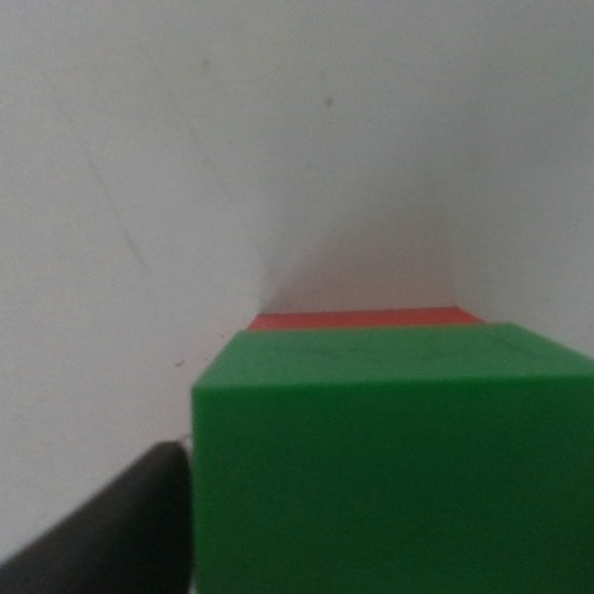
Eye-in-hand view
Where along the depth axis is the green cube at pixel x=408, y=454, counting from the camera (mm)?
87
